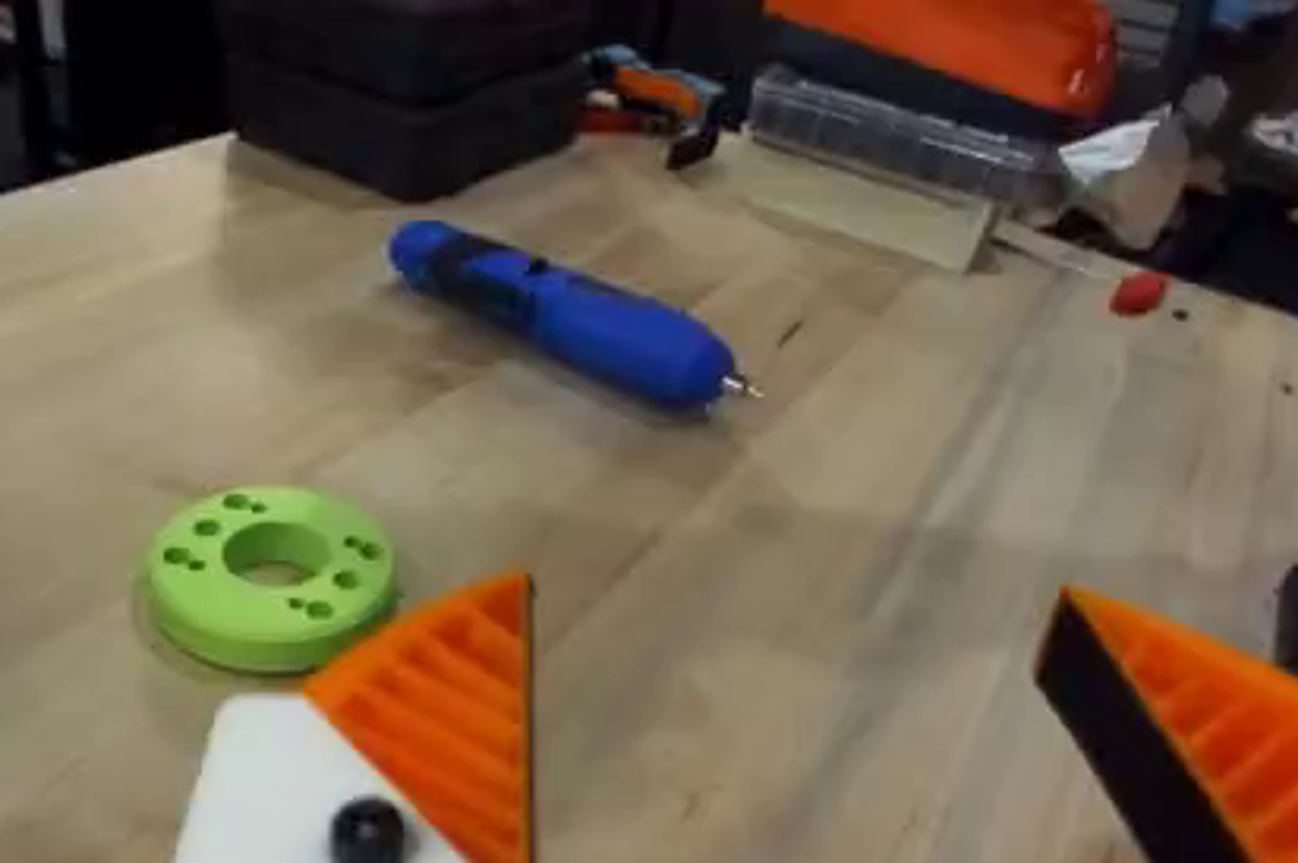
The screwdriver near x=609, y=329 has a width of 4.3 cm.
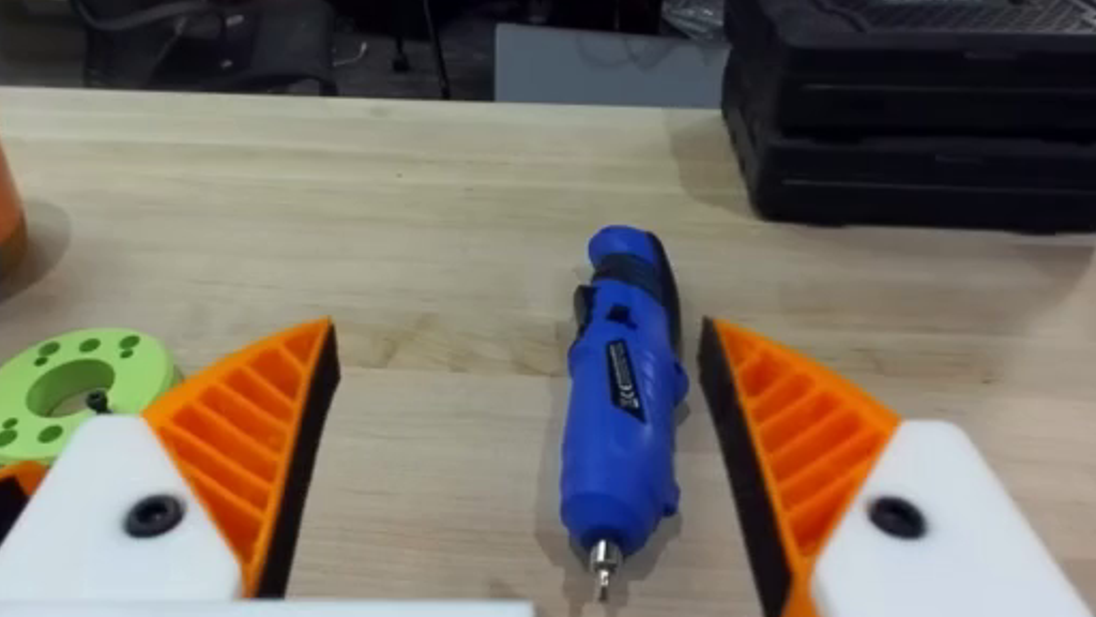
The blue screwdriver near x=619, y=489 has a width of 4.6 cm.
